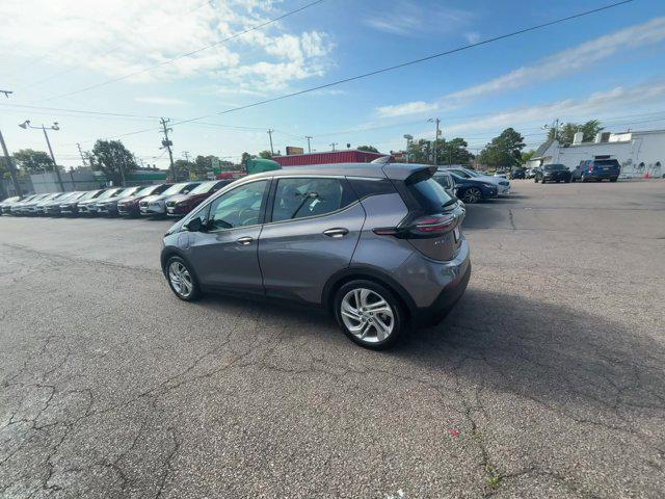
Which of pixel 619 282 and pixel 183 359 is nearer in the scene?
pixel 183 359

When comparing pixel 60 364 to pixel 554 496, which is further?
pixel 60 364

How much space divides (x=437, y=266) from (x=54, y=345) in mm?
4226

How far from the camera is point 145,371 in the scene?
113 inches

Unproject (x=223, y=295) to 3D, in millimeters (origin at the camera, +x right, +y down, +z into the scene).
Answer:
(-1376, 586, 3916)

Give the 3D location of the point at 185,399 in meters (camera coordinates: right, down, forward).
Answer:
(-1.17, 1.20, 2.46)

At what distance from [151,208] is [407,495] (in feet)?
49.8

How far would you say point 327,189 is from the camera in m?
2.96

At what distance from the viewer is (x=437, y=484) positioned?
168 centimetres

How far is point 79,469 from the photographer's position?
1.92m

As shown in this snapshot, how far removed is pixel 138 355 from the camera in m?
3.17

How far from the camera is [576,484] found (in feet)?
5.33

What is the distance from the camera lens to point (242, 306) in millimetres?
4098

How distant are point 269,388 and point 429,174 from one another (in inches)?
97.2

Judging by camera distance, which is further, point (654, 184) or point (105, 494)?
point (654, 184)

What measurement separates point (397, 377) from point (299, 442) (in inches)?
37.0

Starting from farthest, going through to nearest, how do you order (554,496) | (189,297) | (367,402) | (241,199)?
(189,297), (241,199), (367,402), (554,496)

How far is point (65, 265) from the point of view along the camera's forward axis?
283 inches

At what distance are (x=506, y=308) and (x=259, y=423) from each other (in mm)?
2974

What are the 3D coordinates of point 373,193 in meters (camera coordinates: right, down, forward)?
(0.36, -0.49, 2.74)

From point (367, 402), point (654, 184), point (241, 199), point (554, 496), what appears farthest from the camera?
point (654, 184)

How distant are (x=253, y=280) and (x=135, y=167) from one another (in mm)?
85749

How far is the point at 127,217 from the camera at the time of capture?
16266mm
